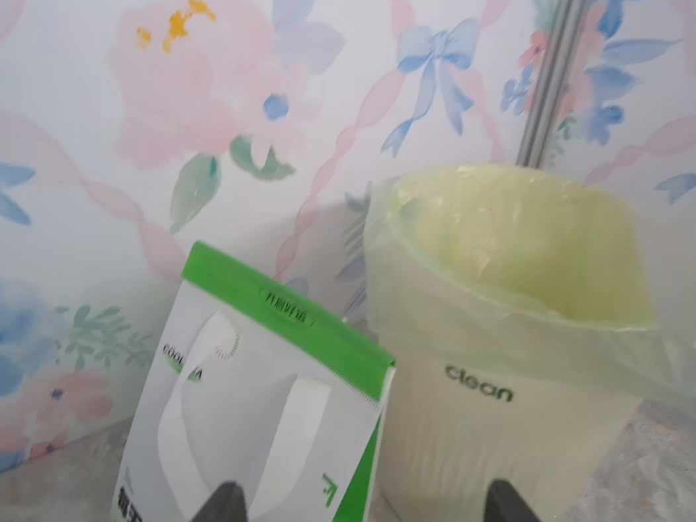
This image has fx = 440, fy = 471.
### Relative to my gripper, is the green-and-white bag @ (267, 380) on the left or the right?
left

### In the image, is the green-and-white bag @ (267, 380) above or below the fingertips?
above

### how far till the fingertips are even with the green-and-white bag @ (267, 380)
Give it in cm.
19

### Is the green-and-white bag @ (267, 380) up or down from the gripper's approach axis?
down

